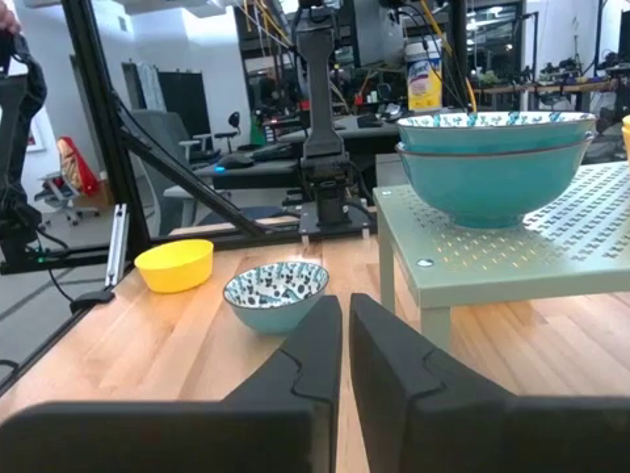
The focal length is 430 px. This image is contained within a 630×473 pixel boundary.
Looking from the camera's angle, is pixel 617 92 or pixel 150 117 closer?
pixel 150 117

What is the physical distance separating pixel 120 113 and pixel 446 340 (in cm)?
68.1

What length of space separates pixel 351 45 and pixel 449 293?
1.04m

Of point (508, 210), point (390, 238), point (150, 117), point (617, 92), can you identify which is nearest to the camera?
point (508, 210)

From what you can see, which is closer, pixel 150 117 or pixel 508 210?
pixel 508 210

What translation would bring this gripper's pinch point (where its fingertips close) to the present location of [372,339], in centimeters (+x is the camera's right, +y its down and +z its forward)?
(0.3, 0.0, -3.0)

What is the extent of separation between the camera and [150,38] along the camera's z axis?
5367mm

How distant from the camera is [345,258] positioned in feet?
2.21

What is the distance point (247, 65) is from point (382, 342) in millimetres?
5796

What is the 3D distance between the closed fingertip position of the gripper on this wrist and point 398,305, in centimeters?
41.6

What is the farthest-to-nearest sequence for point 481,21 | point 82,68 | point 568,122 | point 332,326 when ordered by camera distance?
1. point 481,21
2. point 82,68
3. point 568,122
4. point 332,326

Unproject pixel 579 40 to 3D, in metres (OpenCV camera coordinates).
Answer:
(2.878, -2.136, 4.665)

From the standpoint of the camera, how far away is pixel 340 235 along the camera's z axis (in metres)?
0.76

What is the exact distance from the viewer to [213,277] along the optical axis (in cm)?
66.2

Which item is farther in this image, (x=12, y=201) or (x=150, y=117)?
(x=150, y=117)

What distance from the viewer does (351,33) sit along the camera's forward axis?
1103 millimetres

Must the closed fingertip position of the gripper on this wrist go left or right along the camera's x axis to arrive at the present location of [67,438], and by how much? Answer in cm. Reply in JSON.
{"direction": "left", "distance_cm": 2.8}

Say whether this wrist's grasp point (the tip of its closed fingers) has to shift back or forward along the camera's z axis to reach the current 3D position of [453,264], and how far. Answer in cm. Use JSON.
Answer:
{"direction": "forward", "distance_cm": 12.5}

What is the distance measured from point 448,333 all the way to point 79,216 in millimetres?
5389

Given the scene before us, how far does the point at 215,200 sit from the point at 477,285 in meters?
0.60

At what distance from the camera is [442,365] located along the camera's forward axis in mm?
68

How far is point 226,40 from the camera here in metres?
5.47

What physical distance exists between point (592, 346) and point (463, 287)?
27.1cm

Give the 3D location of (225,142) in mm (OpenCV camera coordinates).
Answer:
(-1286, -1338, 6052)

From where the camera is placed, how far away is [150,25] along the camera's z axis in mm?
5330

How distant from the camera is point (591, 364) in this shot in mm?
373

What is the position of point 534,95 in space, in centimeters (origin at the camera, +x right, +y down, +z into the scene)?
(255.7, -164.2, 498.7)
